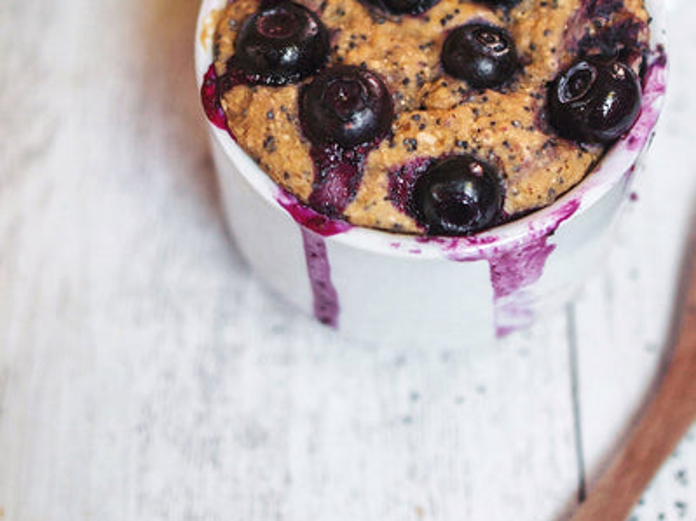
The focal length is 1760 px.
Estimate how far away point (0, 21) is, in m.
0.407
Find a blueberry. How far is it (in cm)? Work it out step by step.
Position in the image: (593, 101)
Edges: (548, 115), (639, 86)
Size in the image = √((639 - 548)² + (115 - 86)²) = 96 px
Real size ≈ 1.7 cm
Distance from the camera = focal length × real size / size in the image = 1760 × 1.7 / 96 = 31.2 cm
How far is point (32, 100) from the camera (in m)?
0.397
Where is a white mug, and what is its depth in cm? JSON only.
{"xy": [471, 263], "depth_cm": 31.7}
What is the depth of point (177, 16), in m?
0.409
